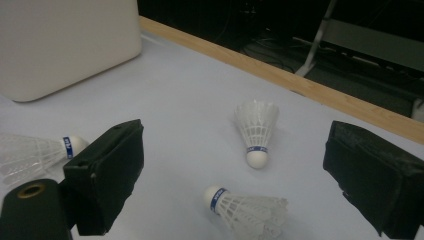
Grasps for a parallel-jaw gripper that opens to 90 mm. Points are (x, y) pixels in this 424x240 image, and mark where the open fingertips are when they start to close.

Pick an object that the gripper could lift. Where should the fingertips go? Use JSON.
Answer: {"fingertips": [[226, 112], [284, 127]]}

